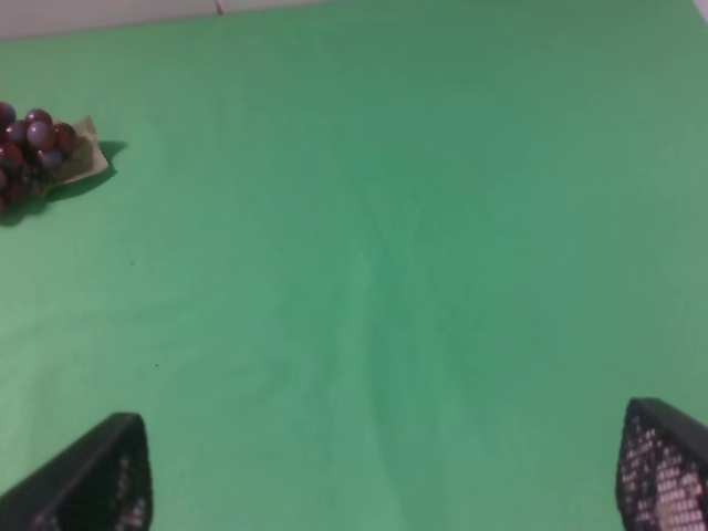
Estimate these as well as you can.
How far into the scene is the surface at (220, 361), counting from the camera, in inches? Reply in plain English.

Relative to the camera, the surface at (220, 361) sits at a depth of 16.2in.

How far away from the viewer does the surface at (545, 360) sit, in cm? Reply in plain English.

From where the picture was taken, the surface at (545, 360) is about 39.8cm away.

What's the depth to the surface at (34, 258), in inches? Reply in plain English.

The surface at (34, 258) is at a depth of 18.5in.

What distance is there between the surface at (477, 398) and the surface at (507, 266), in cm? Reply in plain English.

The 3D distance between the surface at (477, 398) and the surface at (507, 266) comes to 9.9cm.

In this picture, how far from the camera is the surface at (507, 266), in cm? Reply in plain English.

From where the picture was taken, the surface at (507, 266) is about 44.3cm away.

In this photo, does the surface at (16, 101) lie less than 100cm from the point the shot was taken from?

yes

